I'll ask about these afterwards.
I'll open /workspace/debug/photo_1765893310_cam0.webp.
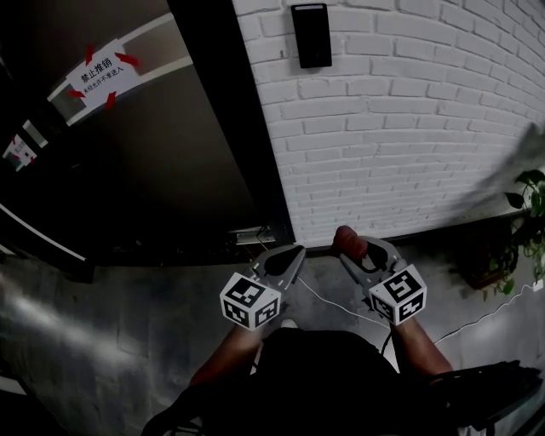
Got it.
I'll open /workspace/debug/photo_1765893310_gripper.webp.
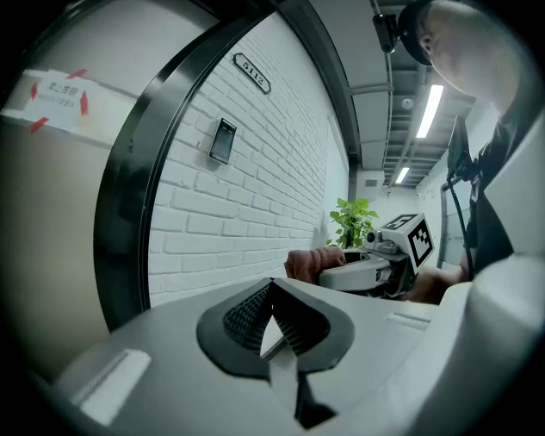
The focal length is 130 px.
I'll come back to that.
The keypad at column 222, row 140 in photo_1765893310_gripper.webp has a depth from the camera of 38.0 cm.
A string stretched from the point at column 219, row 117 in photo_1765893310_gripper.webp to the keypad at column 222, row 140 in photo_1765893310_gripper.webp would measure 10.3 cm.
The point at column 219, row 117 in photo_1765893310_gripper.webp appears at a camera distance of 37.5 cm.
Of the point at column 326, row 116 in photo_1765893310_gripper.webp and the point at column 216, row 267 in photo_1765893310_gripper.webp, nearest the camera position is the point at column 216, row 267 in photo_1765893310_gripper.webp.
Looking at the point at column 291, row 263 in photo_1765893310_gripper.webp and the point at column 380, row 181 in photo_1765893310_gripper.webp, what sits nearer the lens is the point at column 291, row 263 in photo_1765893310_gripper.webp.
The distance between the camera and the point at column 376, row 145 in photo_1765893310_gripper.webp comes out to 209.6 cm.
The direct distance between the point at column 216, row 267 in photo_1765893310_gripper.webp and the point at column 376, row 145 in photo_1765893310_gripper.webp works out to 338.1 cm.
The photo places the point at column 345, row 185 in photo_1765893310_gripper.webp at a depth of 280.2 cm.
